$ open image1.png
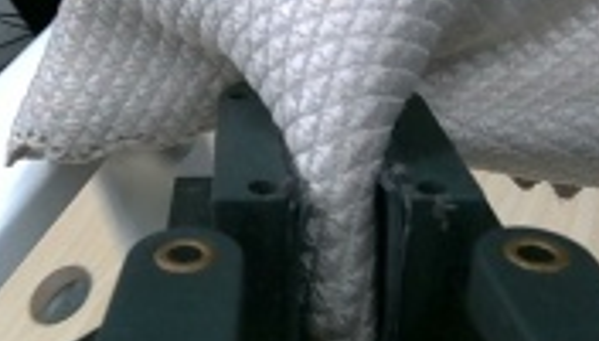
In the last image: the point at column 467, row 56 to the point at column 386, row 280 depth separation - 1.1 inches
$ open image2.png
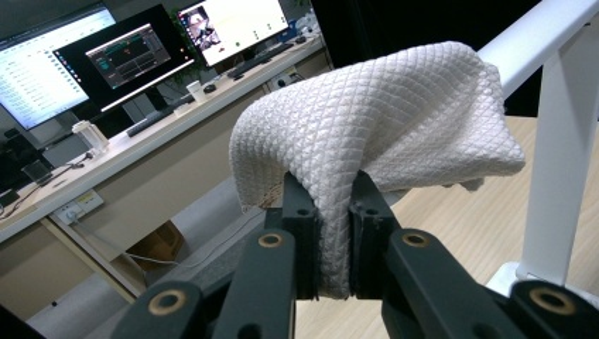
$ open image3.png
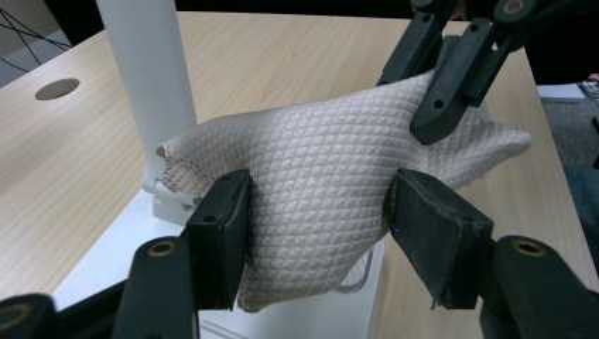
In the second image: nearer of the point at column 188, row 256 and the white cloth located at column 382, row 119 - the white cloth located at column 382, row 119
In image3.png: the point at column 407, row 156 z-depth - 4.2 inches
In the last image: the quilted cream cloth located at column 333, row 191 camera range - 3.6 inches
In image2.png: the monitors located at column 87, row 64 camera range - 62.0 inches
